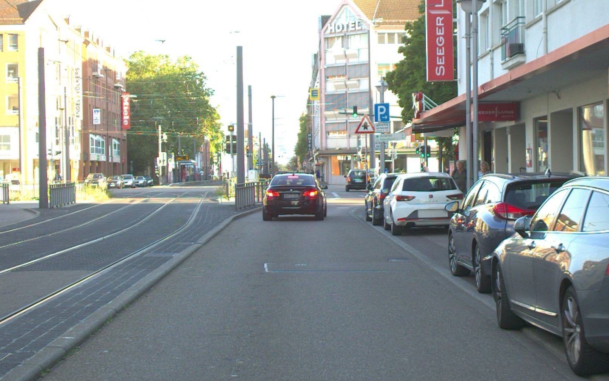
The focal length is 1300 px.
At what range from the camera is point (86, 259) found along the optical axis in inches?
868

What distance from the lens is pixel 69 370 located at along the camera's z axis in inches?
393

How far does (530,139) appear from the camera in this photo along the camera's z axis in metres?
38.5

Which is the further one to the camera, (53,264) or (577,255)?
(53,264)

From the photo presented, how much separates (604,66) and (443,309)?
36.6 ft

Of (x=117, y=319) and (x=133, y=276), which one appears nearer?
(x=117, y=319)

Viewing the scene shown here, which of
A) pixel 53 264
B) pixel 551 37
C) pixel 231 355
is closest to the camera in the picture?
pixel 231 355

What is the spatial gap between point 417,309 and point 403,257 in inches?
342

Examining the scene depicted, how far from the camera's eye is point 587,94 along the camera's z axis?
29.6 meters

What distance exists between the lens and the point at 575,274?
29.8 ft

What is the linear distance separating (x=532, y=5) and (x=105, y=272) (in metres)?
22.0

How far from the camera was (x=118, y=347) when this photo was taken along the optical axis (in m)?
11.5

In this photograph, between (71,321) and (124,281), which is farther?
(124,281)

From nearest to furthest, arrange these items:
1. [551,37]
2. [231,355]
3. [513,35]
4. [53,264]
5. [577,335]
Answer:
1. [577,335]
2. [231,355]
3. [53,264]
4. [551,37]
5. [513,35]

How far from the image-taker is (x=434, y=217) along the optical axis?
96.4ft

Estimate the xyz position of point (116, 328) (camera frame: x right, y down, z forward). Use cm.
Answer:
(-184, 134, 1271)

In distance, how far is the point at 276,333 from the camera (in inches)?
486

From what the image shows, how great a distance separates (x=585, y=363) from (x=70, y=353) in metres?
4.08

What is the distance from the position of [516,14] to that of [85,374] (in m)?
32.8

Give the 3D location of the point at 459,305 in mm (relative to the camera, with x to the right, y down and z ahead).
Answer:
(1806, 1331, 15130)

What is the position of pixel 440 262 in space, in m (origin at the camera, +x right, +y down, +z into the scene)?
(2.26, 1.18, 21.60)

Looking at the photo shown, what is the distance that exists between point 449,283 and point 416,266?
268 cm

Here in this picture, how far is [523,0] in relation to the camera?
3849 centimetres
